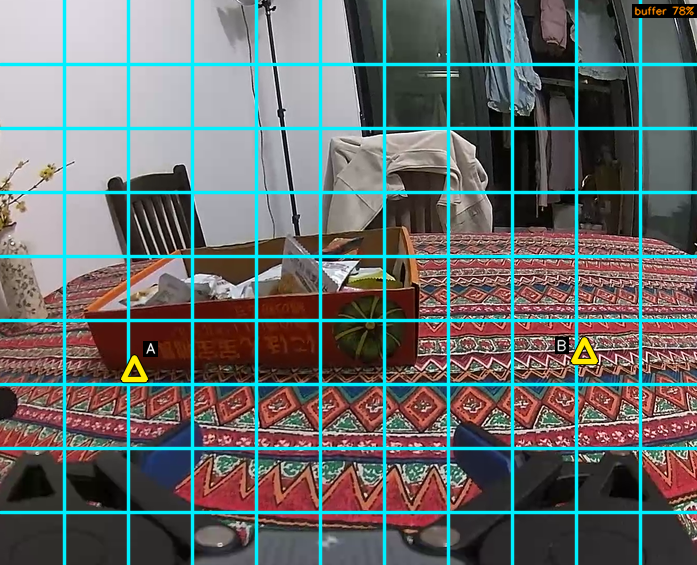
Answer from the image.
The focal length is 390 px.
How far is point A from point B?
0.44 m
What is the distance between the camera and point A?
0.34 m
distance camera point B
0.30 m
